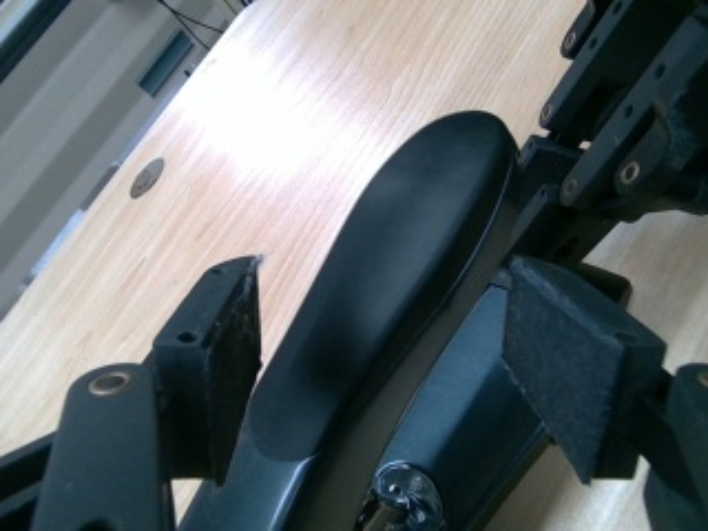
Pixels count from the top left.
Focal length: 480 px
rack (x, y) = Not visible
